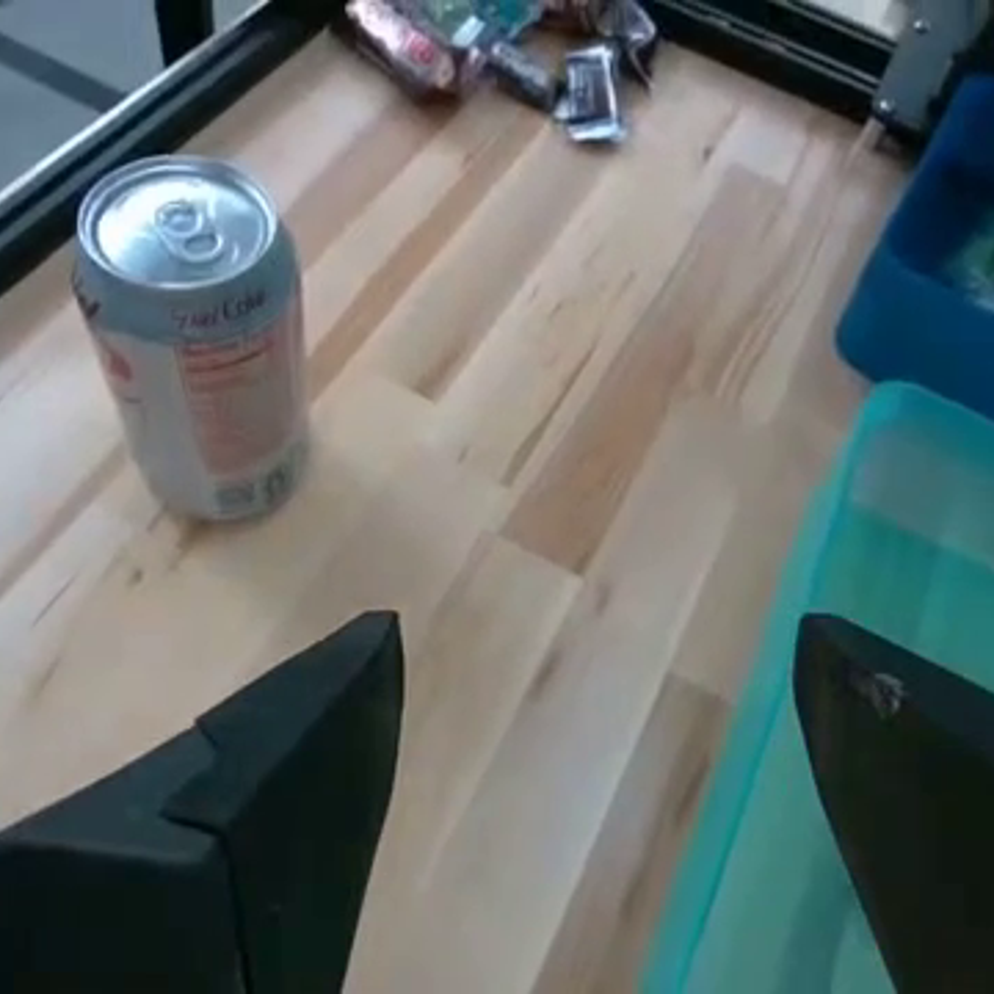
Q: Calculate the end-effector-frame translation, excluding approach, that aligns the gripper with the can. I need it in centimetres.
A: Left 10.5 centimetres, then up 3.1 centimetres.
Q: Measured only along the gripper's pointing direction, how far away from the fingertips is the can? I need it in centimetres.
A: 15.5 centimetres.
